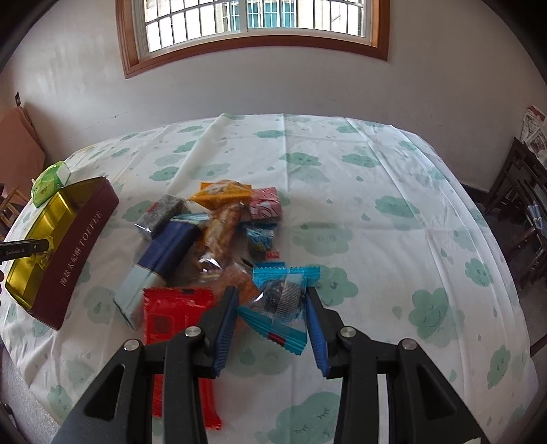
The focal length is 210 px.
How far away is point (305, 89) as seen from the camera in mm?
912

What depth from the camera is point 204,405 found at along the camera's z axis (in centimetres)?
10.7

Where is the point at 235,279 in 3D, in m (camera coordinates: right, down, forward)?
(-0.027, 0.034, 0.161)

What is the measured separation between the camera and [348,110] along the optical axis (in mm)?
965

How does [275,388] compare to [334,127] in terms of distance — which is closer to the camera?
[275,388]

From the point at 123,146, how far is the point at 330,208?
568 mm

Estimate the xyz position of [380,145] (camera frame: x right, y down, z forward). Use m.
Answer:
(0.234, -0.192, 0.370)

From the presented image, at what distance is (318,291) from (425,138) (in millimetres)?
1432

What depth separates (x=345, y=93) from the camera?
2.938 ft

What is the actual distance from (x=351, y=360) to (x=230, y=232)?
147 millimetres

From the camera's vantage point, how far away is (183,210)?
0.232 m

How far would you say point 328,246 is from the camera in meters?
0.211

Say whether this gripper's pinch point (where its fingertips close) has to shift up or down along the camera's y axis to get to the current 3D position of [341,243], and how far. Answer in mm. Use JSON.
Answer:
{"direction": "up", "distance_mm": 30}

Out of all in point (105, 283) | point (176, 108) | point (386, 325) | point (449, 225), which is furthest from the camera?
point (176, 108)

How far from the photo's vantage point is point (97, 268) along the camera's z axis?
197 millimetres

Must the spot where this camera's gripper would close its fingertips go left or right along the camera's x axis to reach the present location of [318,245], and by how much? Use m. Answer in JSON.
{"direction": "right", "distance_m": 0.049}

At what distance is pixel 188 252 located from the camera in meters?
0.189

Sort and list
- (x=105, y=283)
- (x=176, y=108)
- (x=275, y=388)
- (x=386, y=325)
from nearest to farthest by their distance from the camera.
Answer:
(x=275, y=388)
(x=386, y=325)
(x=105, y=283)
(x=176, y=108)

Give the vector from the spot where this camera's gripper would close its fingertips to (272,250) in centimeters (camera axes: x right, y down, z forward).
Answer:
(0.2, -2.3, 6.6)

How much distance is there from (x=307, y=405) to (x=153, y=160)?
45.2cm

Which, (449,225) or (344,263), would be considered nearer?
(344,263)

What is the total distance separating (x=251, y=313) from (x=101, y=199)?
286 millimetres

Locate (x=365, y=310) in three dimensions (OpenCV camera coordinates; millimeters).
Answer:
(85, 65, 164)

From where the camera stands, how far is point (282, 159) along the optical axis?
325 mm

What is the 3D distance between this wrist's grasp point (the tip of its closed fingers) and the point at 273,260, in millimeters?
63

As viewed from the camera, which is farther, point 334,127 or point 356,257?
point 334,127

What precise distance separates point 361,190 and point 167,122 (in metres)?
1.292
